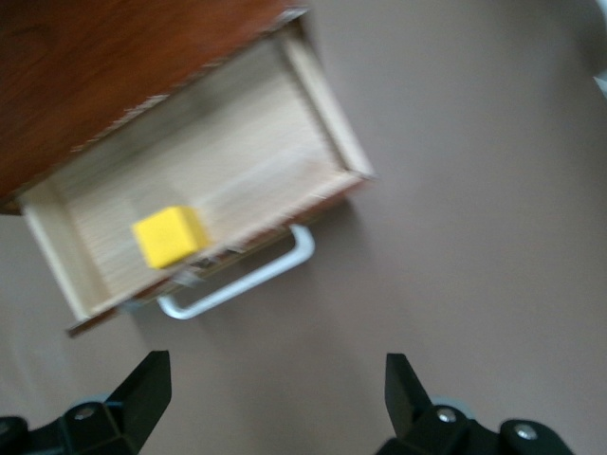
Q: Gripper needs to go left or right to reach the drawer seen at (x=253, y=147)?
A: Left
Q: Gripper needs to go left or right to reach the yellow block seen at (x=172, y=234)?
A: Left
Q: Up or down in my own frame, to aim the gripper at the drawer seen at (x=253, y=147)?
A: Up
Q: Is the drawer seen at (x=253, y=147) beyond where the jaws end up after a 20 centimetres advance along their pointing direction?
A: Yes
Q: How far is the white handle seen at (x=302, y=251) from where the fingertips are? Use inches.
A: Approx. 8.1 inches
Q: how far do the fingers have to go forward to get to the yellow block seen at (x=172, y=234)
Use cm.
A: Approx. 19.4 centimetres
